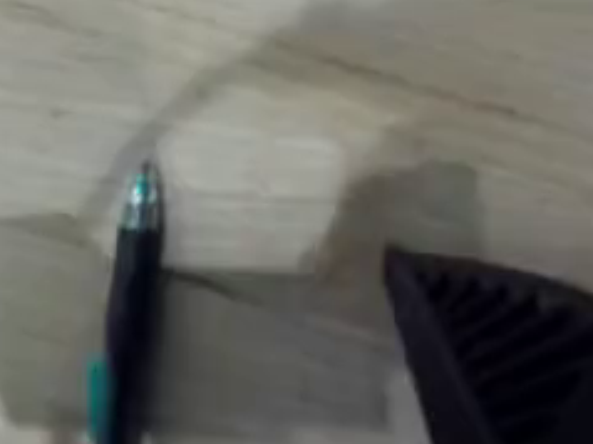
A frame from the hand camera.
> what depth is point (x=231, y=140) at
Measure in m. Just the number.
0.242
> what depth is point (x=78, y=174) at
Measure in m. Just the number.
0.246
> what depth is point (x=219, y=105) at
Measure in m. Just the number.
0.242
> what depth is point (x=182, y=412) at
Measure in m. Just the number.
0.249
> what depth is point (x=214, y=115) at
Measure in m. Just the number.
0.242
